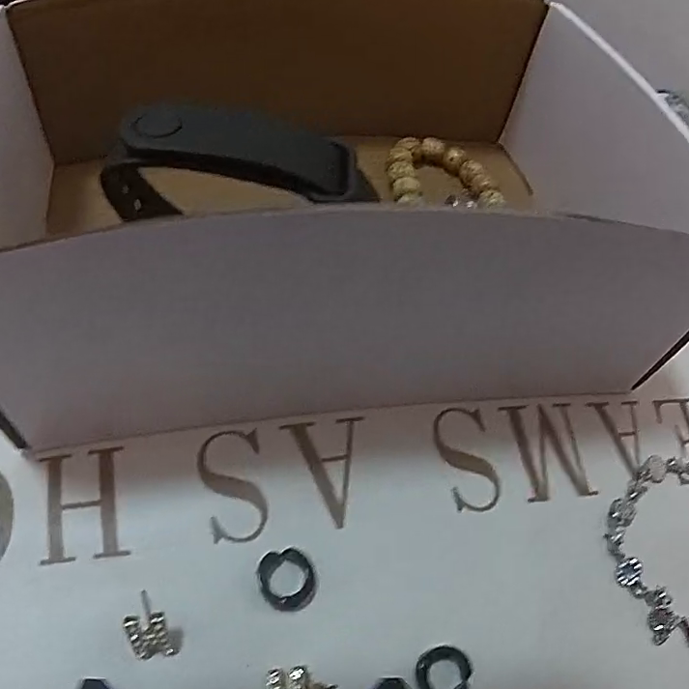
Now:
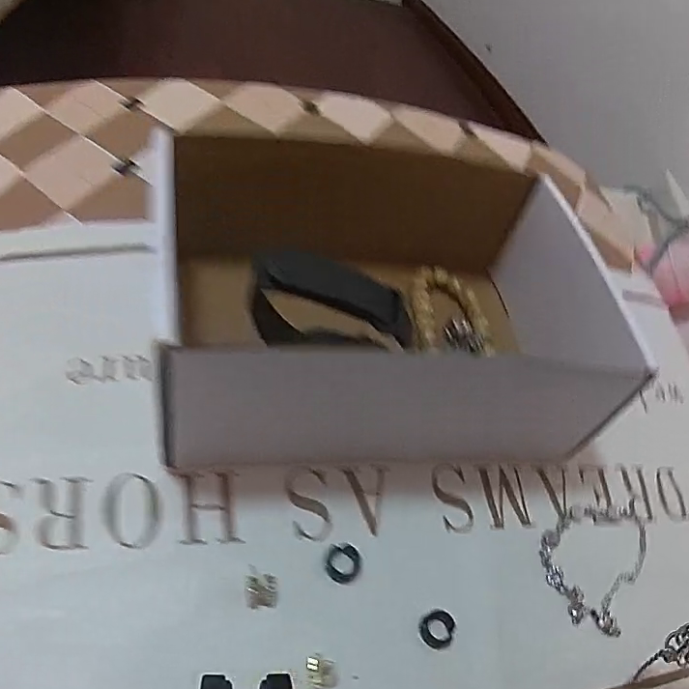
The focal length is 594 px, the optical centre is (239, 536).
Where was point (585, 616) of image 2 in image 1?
[672, 630]
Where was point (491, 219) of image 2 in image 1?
[494, 64]
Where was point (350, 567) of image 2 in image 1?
[297, 584]
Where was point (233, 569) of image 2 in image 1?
[113, 599]
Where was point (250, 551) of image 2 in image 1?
[141, 568]
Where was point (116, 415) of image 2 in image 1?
out of view
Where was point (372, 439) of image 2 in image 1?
[321, 375]
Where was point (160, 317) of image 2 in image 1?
out of view
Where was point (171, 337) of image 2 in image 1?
out of view
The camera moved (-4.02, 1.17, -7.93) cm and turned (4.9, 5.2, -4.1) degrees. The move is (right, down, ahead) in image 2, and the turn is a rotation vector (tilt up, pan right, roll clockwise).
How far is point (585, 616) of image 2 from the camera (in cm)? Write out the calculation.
Same point in image 1: (672, 630)
Lens distortion: too large to triangulate
Estimated depth ~ 21.6 cm
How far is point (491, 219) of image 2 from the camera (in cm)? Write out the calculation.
Same point in image 1: (494, 64)
Lens distortion: too large to triangulate
Estimated depth ~ 24.5 cm
